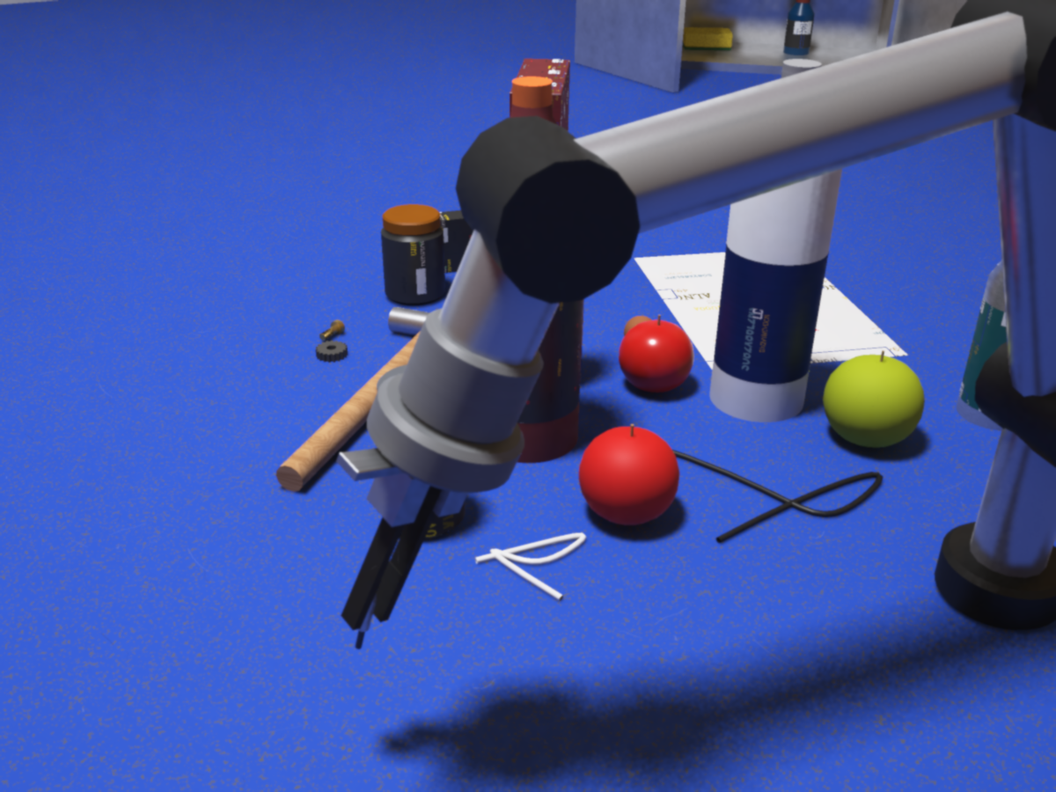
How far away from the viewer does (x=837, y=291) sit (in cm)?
119.7

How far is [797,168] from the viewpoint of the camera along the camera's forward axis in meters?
0.482

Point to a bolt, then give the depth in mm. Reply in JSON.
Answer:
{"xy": [333, 329], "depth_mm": 1079}

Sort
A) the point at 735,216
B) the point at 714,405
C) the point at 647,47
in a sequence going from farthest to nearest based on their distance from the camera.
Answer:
the point at 647,47 > the point at 714,405 > the point at 735,216

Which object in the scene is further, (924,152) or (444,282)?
(924,152)

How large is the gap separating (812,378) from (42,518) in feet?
2.306

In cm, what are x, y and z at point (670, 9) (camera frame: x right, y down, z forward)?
(26.9, -73.2, 194.8)

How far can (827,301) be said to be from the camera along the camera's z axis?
117.4cm

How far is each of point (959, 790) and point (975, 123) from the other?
0.372 meters

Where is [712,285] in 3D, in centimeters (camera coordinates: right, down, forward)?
(21.7, -13.0, 121.0)

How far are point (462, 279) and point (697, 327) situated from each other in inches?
26.48

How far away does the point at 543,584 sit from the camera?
29.07 inches

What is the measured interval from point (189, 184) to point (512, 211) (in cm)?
121.3

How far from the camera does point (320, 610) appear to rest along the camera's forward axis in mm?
720

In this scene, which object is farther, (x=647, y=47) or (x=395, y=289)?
(x=647, y=47)

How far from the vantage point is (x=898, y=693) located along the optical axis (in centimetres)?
65.7

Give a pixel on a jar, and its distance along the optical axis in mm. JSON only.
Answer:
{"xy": [413, 254], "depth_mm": 1118}

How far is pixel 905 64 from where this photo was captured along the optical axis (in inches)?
19.22

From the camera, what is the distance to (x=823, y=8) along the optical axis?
7.496 feet
